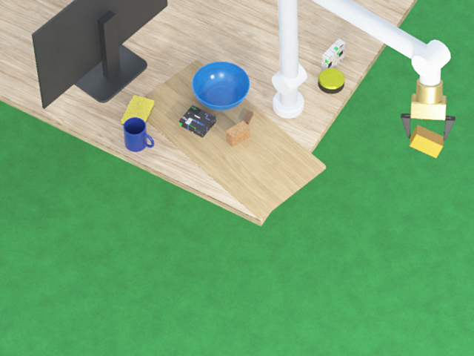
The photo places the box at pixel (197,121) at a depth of 17 ft.
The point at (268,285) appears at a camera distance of 19 ft.
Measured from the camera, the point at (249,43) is 18 ft away.
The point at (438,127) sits 21 ft from the camera.
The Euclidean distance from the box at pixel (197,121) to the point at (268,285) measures 3 ft.
